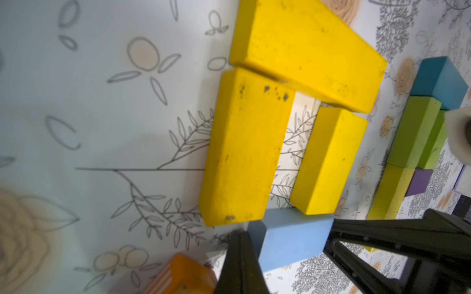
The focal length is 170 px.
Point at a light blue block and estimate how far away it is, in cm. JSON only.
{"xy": [288, 236], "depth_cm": 9.3}
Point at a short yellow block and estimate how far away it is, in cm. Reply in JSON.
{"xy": [339, 129], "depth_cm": 9.1}
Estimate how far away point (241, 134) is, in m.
0.063
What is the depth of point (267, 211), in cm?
10.0
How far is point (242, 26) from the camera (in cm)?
6.0
